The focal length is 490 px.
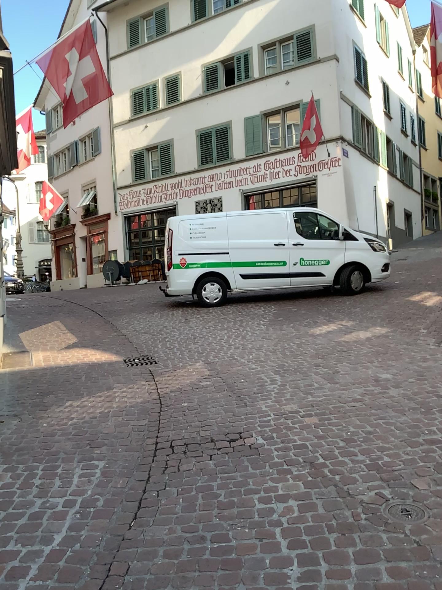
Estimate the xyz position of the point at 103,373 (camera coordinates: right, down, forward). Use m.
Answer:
(-1.20, 0.81, 4.97)

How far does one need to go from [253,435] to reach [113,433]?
1012 mm

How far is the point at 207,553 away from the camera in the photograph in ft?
6.86

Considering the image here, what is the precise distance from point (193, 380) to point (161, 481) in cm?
194

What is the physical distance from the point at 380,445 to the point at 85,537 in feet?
5.75

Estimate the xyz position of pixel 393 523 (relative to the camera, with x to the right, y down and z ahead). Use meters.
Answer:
(0.76, 1.02, 2.17)

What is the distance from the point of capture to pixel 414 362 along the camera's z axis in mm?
4637

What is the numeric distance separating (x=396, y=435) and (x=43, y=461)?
2231mm

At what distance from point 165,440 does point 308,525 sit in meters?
1.36

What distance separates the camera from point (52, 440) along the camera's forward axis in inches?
134

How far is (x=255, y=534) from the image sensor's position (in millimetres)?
2188

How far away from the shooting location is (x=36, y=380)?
15.5ft

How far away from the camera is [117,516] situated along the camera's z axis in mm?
2445

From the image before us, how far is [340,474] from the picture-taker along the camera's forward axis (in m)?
2.65

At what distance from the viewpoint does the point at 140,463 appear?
3.01 metres

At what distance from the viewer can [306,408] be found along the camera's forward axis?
12.2ft

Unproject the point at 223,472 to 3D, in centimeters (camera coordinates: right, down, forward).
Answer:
(1, 103, 281)
